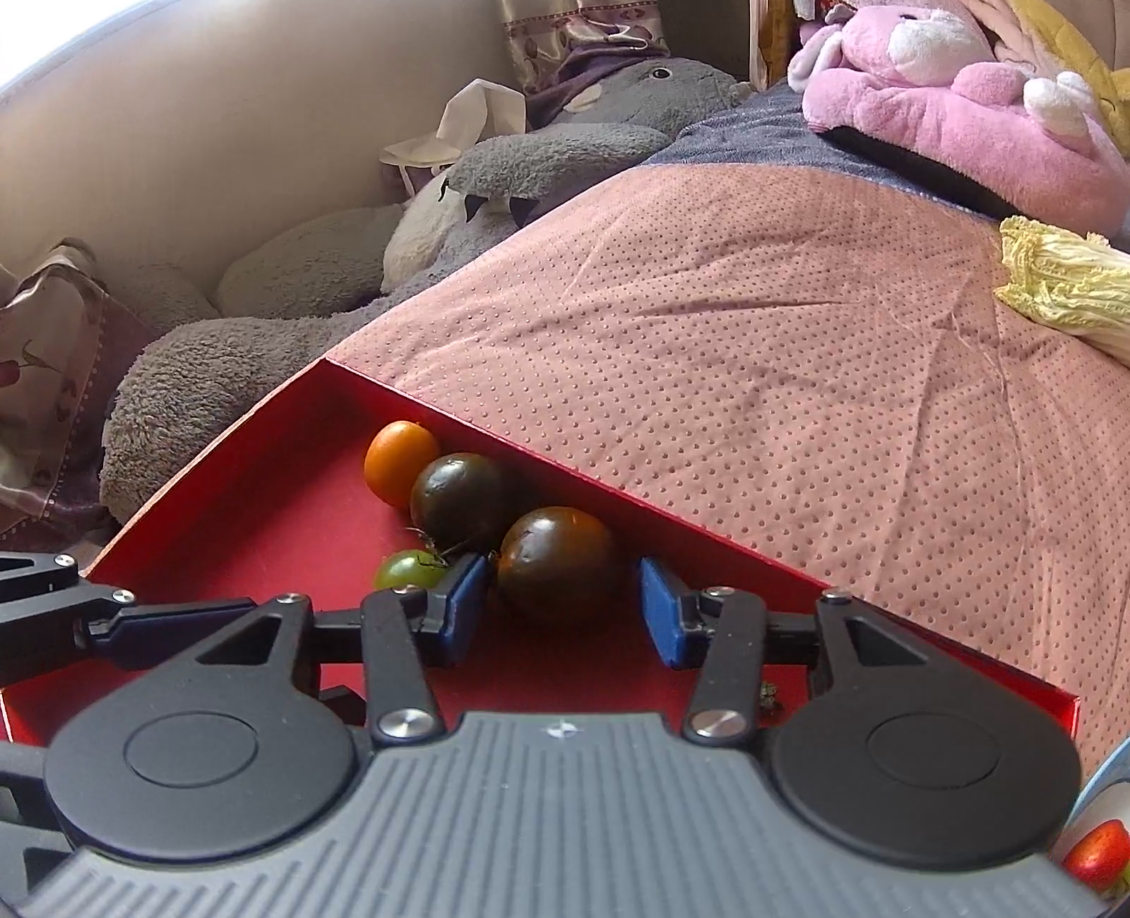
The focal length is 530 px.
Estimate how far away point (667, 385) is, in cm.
23.2
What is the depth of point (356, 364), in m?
0.280
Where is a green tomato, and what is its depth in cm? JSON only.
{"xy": [410, 569], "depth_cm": 13.7}
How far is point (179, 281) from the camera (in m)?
0.683
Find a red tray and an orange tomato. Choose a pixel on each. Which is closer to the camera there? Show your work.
Red tray: at (269, 509), depth: about 20.9 cm
Orange tomato: at (400, 463), depth: about 18.6 cm
Compare the depths: 18.6 < 20.9
Closer to the camera: orange tomato
